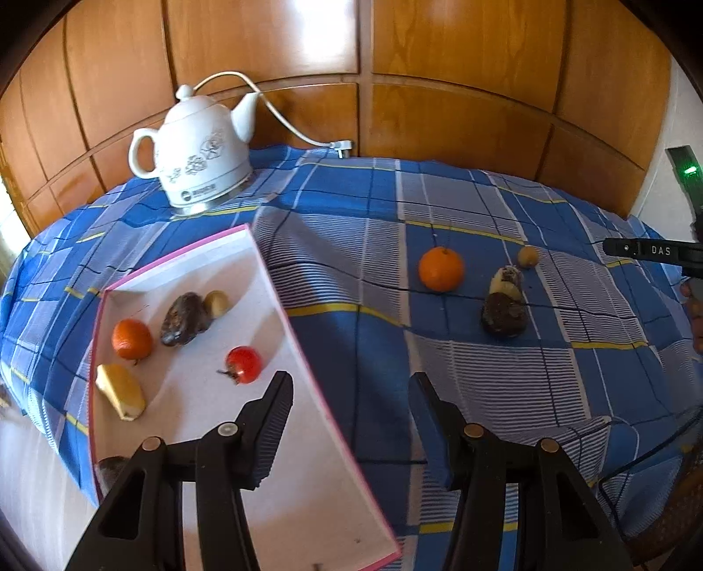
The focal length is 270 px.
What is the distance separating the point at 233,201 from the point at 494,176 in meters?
0.46

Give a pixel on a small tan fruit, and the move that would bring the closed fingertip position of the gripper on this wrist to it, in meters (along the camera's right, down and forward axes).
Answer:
(527, 256), offset (0.206, -0.092, 0.126)

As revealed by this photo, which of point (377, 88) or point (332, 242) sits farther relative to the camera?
point (377, 88)

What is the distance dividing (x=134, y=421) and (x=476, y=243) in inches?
15.39

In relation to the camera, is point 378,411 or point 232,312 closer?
point 378,411

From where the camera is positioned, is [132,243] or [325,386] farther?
[132,243]

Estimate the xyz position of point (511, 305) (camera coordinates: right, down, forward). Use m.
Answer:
(0.139, -0.001, 0.202)

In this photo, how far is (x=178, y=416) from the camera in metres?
0.16

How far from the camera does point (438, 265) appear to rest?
0.734ft

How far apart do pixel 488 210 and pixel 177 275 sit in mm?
414

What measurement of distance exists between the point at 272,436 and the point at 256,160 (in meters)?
0.52

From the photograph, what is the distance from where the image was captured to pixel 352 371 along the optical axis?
0.18 meters

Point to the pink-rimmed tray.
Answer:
[277,309]

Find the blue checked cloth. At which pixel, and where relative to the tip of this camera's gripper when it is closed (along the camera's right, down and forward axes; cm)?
(352, 352), offset (0.2, -0.3, 5.4)

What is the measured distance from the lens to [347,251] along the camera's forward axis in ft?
0.90

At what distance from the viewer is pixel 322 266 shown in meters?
0.23

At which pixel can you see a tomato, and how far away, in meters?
(244,365), 0.166 meters

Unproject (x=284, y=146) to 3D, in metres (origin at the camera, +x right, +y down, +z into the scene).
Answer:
(-0.128, -0.319, 0.463)

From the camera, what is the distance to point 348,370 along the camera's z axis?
0.18 m

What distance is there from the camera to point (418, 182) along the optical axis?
379 mm

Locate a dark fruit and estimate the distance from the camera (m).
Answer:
(185, 319), 0.181 m

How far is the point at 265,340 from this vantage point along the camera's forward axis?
0.20 meters
